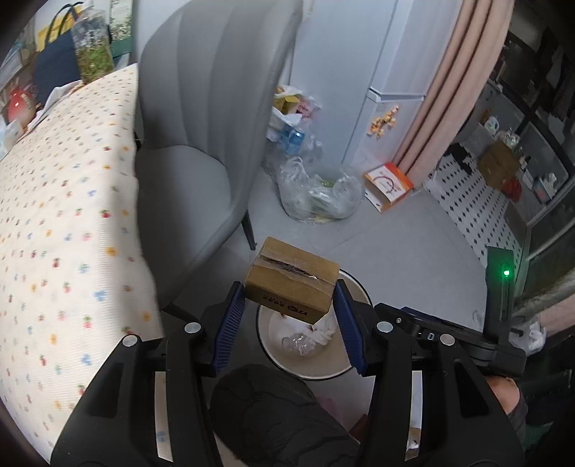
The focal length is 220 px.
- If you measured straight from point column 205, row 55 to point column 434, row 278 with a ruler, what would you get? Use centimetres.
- 129.4 cm
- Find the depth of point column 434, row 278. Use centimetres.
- 94.4 cm
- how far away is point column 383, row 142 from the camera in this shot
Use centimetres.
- 91.7 cm
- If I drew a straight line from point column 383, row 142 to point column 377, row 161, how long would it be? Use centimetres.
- 14.6 cm
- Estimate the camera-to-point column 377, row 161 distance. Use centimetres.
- 105.2 cm
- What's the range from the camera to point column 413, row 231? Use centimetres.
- 107.0 cm
